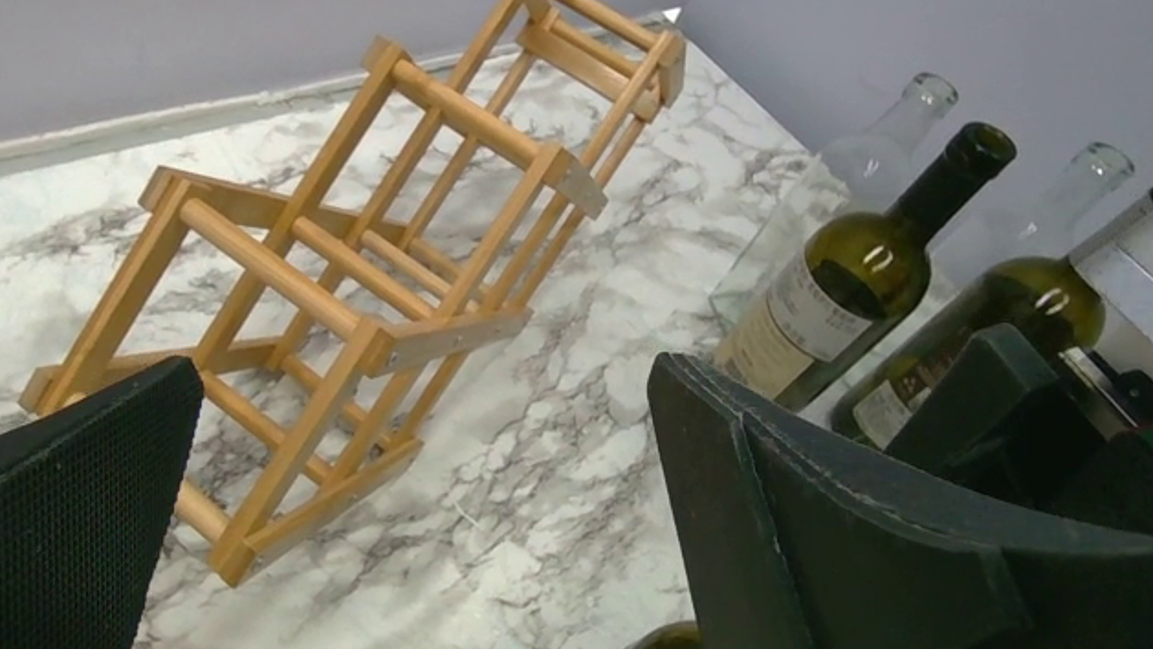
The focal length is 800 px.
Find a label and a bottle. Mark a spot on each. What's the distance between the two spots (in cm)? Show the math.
Label: pixel (792, 334), depth ≈ 50.7 cm
Bottle: pixel (845, 290), depth ≈ 47.3 cm
Offset in the image plane ≈ 3.4 cm
Depth offset = 50.7 − 47.3 = 3.4 cm
Straight-line distance = √(offset in the image plane² + depth offset²) = √(3.4² + 3.4²) = 4.8 cm
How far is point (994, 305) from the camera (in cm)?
50.3
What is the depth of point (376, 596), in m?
0.482
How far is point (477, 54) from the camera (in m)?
0.528
